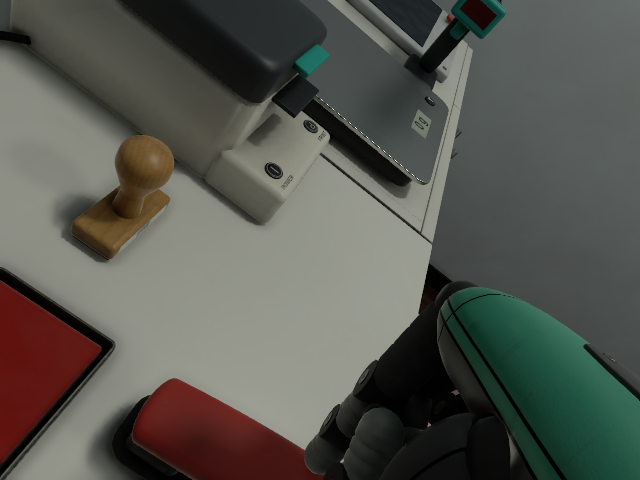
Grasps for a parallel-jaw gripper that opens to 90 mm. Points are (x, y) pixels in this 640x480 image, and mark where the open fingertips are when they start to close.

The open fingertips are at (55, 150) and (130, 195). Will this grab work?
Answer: No

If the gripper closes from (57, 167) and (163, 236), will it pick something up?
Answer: No

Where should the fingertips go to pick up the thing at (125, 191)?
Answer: [[102, 152], [176, 206]]

